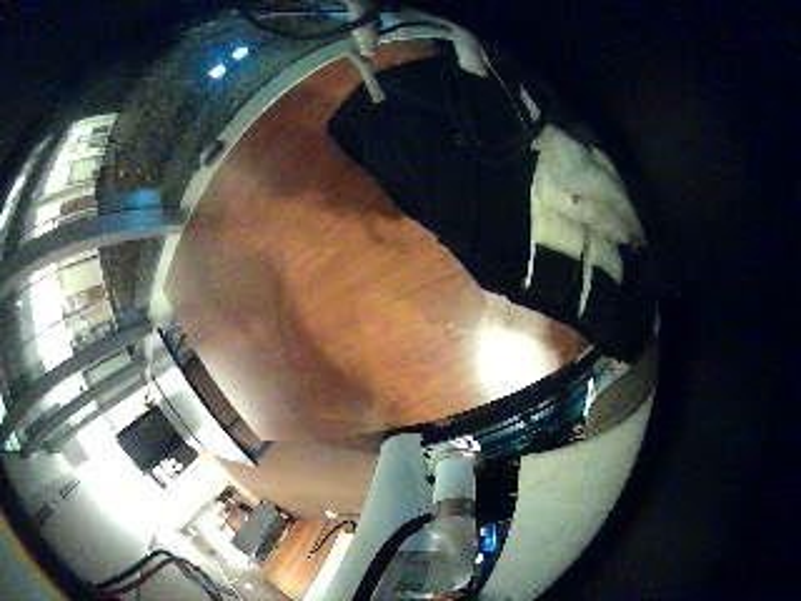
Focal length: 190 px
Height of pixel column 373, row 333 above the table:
0.0 centimeters
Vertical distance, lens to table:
24.9 centimeters
